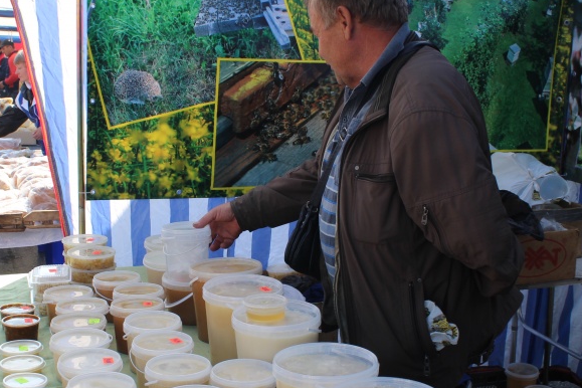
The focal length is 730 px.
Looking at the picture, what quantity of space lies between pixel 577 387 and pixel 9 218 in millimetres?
3264

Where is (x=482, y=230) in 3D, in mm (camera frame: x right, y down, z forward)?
(479, 93, 1857)

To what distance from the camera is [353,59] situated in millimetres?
2222

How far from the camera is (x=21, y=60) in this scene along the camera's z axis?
32.0 feet

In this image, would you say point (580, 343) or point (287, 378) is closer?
point (287, 378)

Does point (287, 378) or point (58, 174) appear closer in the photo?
point (287, 378)

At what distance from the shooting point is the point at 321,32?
2.26 m

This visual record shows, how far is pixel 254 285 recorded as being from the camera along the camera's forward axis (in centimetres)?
218

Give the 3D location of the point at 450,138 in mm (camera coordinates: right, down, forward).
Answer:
(400, -139, 1869)

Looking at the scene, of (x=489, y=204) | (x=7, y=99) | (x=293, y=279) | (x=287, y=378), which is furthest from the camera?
(x=7, y=99)

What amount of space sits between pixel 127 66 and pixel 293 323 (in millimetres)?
2059

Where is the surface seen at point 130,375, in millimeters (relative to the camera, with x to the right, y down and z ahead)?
(-445, 502, 1978)

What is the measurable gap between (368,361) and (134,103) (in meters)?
2.26

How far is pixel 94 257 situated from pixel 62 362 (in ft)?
2.96

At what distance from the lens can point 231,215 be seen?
2695 millimetres

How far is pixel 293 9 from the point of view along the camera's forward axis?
3692 mm

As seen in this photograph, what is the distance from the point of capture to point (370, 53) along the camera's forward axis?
220 centimetres

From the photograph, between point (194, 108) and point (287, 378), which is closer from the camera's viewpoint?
point (287, 378)

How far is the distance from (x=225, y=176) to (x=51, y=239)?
50.6 inches

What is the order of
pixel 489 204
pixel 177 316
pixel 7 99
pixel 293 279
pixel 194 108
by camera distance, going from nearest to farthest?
pixel 489 204
pixel 177 316
pixel 293 279
pixel 194 108
pixel 7 99

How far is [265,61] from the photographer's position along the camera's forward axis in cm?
369

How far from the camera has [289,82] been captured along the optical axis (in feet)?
12.3

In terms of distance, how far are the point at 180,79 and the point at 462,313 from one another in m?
2.04
